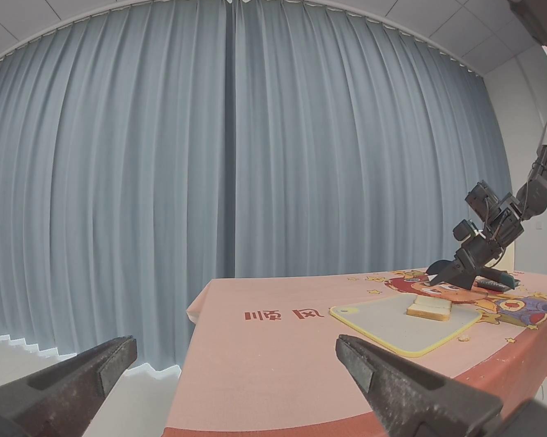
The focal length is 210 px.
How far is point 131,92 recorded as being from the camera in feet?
3.451

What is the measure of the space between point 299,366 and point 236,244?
934 mm

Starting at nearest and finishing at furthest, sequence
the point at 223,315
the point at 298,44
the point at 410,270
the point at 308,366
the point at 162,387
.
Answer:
the point at 308,366 < the point at 223,315 < the point at 410,270 < the point at 162,387 < the point at 298,44

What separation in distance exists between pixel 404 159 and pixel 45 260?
2.537m

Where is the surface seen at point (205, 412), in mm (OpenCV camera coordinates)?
(-49, 162, 130)

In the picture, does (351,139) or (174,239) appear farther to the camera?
(351,139)

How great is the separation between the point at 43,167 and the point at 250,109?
143.7 cm

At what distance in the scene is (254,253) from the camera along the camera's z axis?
118.0cm

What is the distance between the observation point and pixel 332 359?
0.228 m

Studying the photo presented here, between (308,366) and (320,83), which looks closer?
(308,366)

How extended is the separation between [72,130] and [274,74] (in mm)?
1402

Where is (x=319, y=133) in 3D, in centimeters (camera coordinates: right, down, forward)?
(30.0, -53.2, 133.4)

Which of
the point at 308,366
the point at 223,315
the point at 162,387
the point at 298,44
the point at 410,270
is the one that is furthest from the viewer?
the point at 298,44

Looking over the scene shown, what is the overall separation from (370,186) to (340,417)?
55.64 inches

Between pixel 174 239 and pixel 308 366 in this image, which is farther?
pixel 174 239

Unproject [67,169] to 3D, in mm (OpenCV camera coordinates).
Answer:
(-1278, -351, 951)

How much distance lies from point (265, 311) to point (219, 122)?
1112mm

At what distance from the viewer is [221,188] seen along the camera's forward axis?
115.1 cm

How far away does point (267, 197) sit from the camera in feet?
3.991

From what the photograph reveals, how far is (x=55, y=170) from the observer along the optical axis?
0.929 meters

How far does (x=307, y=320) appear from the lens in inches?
13.85

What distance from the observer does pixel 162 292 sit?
1.059 m

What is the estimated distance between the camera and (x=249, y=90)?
4.082ft
